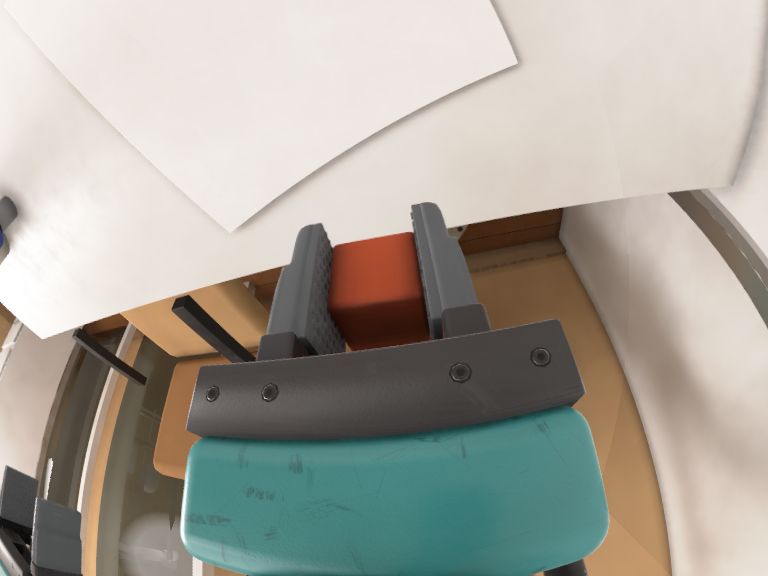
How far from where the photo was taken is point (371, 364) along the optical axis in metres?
0.07

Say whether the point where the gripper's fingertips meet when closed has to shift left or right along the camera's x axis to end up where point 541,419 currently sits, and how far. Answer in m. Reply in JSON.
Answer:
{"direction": "right", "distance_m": 0.034}

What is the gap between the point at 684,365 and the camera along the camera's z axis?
530 mm

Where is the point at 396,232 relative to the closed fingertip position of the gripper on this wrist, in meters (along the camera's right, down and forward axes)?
(0.014, -0.031, 0.137)

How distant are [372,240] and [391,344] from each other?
0.04 metres

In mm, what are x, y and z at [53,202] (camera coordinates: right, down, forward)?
(-356, -92, 191)

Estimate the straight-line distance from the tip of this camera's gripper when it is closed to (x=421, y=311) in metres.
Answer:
0.04

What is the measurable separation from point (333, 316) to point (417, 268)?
34 mm

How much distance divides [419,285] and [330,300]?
3.1cm

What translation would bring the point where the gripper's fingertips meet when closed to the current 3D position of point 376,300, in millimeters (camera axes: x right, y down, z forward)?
(1, 21, -27)

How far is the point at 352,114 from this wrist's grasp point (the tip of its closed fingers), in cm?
11.0

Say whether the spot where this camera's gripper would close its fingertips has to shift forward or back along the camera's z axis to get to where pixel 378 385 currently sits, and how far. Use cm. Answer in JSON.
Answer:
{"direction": "back", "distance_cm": 6.7}

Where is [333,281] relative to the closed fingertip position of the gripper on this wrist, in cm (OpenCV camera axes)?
(-1.5, 1.4, -1.8)

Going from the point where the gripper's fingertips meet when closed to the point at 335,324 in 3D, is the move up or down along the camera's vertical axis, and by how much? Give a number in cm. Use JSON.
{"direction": "down", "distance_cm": 3.0}

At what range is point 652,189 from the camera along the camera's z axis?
225 mm

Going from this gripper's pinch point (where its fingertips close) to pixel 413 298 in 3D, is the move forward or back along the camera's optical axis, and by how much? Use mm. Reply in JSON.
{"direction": "back", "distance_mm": 28}

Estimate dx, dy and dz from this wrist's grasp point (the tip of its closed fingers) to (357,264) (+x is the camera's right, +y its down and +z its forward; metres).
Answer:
(-0.006, 0.008, -0.014)

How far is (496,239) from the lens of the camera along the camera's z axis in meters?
1.31

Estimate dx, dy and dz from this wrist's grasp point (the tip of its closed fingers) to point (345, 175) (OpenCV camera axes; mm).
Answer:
(-25, -68, 93)

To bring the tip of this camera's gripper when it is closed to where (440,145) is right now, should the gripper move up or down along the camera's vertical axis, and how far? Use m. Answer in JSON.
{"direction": "up", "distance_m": 0.086}
